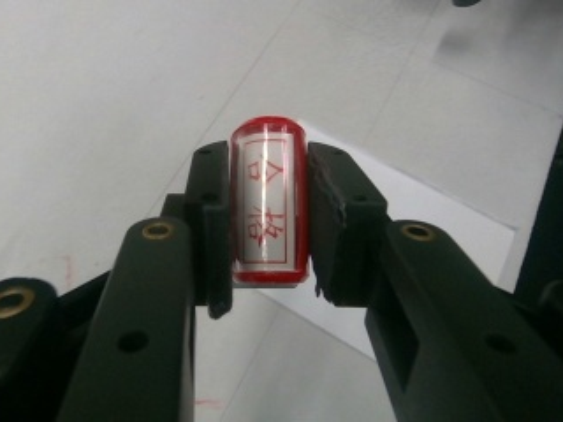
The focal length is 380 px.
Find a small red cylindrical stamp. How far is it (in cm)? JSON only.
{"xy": [268, 141], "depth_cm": 10.7}
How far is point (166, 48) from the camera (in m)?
0.270
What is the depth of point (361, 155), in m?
0.239
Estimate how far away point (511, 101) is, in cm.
25.7
